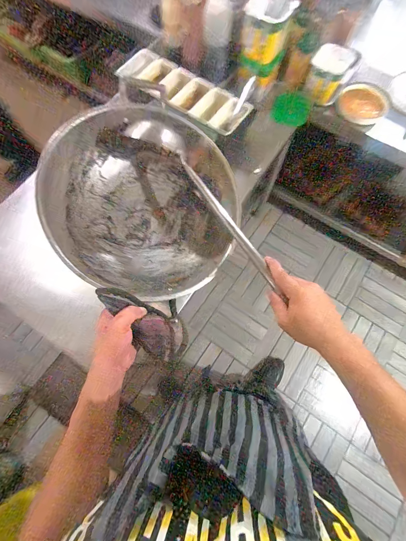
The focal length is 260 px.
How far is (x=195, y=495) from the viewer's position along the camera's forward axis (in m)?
0.253

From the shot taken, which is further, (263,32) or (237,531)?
(263,32)

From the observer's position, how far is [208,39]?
2.670 ft

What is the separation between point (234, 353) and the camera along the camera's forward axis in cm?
147.8

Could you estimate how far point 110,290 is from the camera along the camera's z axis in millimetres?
437

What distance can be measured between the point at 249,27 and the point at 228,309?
120.6cm

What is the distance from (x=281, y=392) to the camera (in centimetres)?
134.5

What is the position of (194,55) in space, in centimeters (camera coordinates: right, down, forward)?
(-2.8, -70.1, 85.5)

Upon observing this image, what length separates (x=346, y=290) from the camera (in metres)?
1.519

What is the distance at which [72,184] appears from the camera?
47.4 cm

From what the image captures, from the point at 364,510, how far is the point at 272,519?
140.2cm

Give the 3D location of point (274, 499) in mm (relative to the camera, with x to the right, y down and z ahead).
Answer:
(62, 199, 228)

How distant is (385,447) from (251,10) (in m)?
1.055

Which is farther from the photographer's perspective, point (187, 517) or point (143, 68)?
point (143, 68)

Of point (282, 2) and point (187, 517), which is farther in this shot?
point (282, 2)

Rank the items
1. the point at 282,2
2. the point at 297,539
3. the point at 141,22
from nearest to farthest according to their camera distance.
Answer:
1. the point at 297,539
2. the point at 282,2
3. the point at 141,22

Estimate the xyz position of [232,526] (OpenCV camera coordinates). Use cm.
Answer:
(2.4, 20.6, 21.2)

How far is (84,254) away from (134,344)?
0.594 ft

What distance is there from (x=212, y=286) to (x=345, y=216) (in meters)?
0.801

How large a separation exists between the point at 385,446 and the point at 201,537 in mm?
281

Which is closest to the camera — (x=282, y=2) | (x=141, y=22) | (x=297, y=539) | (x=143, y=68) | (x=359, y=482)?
(x=297, y=539)

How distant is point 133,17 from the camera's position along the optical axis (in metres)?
1.541

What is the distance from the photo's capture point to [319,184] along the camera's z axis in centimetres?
136.7
